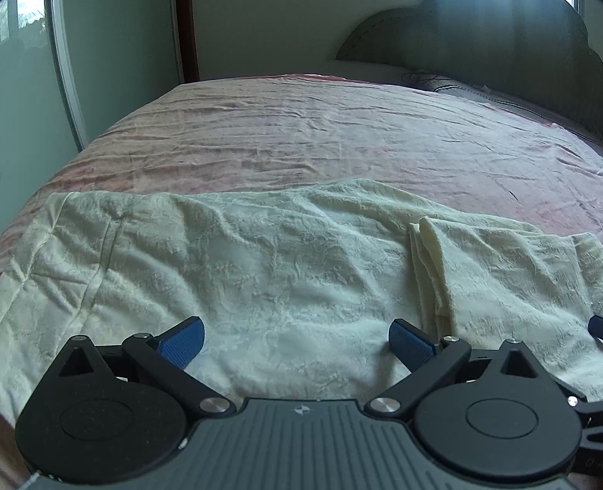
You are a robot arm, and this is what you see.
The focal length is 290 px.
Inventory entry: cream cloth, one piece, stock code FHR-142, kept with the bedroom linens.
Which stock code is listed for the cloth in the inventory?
The stock code listed is FHR-142.
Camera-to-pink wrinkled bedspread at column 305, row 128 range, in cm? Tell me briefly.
Roughly 37.8 centimetres from the viewpoint.
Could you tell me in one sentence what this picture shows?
A black and grey two-armed gripper is held over a cream cloth, partly folded at the right, lying on a bed with a wrinkled pinkish cover.
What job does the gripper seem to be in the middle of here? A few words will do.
Folding a pale cloth
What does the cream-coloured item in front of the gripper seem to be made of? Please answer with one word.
Fabric
